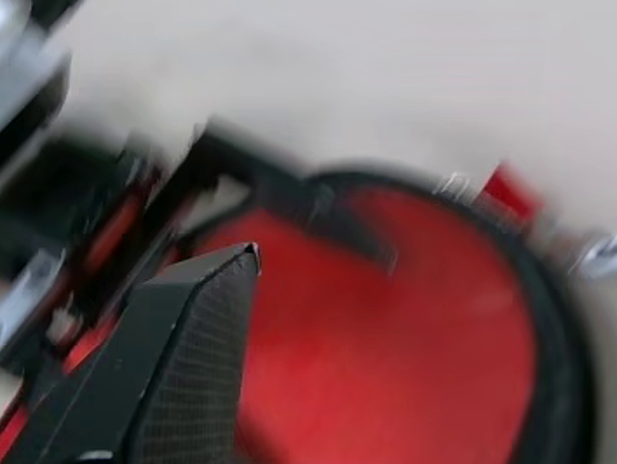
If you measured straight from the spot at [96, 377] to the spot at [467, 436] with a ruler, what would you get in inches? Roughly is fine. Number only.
6
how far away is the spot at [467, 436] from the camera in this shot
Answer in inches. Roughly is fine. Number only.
8
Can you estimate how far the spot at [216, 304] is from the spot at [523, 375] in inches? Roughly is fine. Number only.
5
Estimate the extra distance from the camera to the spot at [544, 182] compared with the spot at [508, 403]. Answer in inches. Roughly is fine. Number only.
3
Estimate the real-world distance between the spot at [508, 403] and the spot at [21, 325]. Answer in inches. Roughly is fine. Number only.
5
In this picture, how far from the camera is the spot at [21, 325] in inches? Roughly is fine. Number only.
8
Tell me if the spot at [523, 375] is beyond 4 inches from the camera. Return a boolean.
True
